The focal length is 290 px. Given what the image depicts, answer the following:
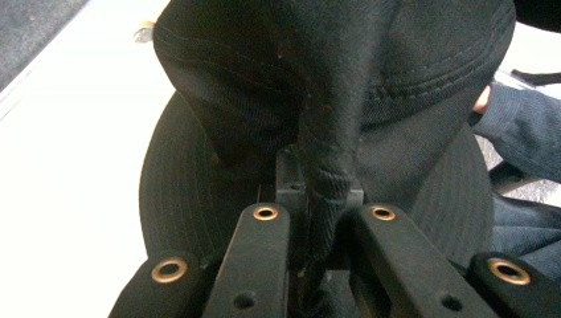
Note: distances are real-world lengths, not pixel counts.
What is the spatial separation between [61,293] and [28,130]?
0.246 meters

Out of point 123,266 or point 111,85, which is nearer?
point 123,266

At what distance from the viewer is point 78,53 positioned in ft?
1.556

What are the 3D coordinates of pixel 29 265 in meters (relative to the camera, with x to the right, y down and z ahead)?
(-0.327, 0.138, 0.371)

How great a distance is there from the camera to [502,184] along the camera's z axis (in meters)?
0.605

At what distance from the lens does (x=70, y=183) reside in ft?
1.335

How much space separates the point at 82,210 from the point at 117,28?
31.1cm

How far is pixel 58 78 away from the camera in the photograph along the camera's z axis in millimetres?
459

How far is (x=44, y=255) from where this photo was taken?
37.7 cm

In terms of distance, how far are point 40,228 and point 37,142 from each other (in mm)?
130

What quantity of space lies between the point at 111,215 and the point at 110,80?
0.219 m

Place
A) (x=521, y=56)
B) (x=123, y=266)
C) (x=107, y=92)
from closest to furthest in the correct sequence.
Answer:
1. (x=123, y=266)
2. (x=107, y=92)
3. (x=521, y=56)

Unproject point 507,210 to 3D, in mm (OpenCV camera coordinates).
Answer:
(374, 84, 470)

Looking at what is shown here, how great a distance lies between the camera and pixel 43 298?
1.181ft

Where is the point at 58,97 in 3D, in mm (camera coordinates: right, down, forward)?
(-350, -98, 449)

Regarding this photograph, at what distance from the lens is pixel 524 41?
1.094m

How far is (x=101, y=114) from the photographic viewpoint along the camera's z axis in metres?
0.442

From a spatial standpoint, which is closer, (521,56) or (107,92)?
(107,92)

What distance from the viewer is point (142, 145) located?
0.431 metres

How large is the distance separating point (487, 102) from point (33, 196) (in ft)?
2.184

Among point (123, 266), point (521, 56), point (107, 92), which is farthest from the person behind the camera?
point (521, 56)

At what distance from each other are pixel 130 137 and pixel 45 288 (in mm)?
222

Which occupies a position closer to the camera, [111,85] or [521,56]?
[111,85]
